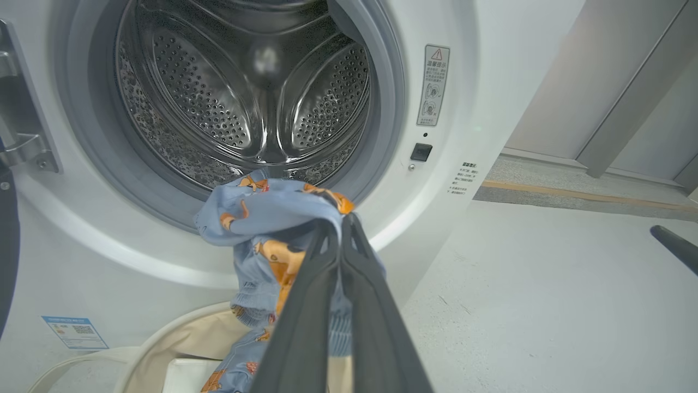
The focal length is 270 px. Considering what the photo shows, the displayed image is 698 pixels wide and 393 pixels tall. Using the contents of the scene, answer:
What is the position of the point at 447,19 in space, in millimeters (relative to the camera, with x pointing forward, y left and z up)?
(237, -87, 154)

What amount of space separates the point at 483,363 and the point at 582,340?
0.359 meters

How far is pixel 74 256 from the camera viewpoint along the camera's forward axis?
29.8 cm

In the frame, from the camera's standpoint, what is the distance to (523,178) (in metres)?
1.356

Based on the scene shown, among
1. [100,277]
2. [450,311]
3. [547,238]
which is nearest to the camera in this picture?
[100,277]

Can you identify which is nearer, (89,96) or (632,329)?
(89,96)

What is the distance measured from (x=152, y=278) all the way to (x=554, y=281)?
3.809ft

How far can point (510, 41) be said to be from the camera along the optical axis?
0.246 metres

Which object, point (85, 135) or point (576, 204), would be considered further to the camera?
point (576, 204)

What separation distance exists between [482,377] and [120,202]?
30.25 inches

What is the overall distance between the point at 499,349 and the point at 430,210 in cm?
56.4

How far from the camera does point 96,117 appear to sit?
0.238m

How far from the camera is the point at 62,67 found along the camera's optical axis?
205 mm

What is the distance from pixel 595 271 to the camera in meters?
1.021

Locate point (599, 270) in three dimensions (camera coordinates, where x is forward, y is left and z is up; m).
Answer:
(1.033, -0.987, -0.315)

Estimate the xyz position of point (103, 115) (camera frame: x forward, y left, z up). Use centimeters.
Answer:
(24.6, 23.7, 7.2)

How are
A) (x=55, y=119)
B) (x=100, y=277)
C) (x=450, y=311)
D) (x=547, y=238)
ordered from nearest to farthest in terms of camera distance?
1. (x=55, y=119)
2. (x=100, y=277)
3. (x=450, y=311)
4. (x=547, y=238)

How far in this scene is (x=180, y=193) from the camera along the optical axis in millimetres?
339

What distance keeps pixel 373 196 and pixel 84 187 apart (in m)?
0.317

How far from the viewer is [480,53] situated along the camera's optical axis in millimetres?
248

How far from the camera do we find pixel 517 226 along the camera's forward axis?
1.188m

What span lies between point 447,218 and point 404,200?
0.214 feet

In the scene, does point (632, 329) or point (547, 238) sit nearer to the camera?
point (632, 329)
